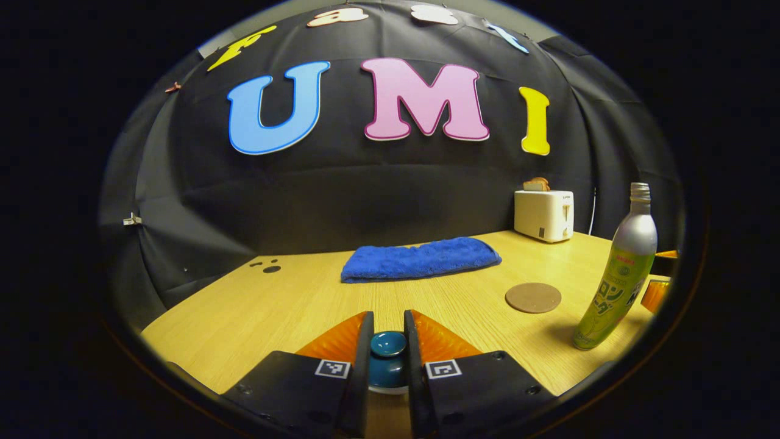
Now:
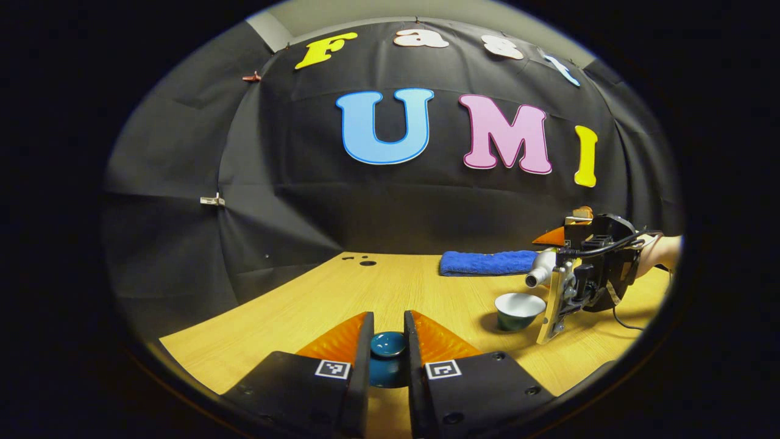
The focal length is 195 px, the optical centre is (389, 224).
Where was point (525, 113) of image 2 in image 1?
[450, 73]
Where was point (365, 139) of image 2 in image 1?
[249, 128]
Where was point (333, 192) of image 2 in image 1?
[228, 193]
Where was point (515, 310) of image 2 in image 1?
hidden
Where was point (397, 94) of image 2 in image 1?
[288, 72]
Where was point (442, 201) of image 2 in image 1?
[342, 187]
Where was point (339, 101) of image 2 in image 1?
[230, 94]
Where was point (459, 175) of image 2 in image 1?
[363, 151]
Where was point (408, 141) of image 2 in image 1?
[295, 120]
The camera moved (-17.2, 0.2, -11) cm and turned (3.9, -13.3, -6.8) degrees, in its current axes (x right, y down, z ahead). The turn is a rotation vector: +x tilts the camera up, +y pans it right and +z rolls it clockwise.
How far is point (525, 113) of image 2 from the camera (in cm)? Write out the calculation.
Same point in image 1: (450, 73)
Lens distortion: too large to triangulate
Estimated depth ~ 48.6 cm
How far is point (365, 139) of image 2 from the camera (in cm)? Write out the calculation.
Same point in image 1: (249, 128)
Lens distortion: too large to triangulate
Estimated depth ~ 59.8 cm
